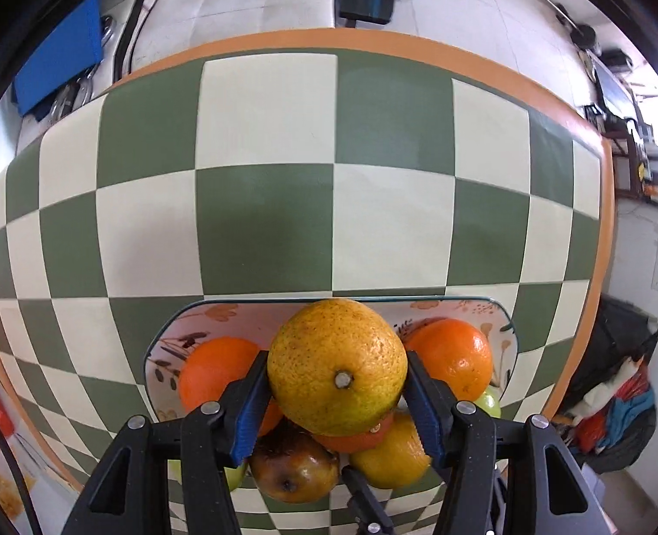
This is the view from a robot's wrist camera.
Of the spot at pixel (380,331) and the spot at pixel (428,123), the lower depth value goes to the spot at pixel (380,331).
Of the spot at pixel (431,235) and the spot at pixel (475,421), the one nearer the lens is the spot at pixel (475,421).
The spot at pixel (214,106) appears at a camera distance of twelve centimetres.
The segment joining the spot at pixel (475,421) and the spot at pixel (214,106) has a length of nineteen centimetres.
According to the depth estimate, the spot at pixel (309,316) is ten centimetres from the camera.
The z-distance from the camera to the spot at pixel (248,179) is fourteen centimetres.
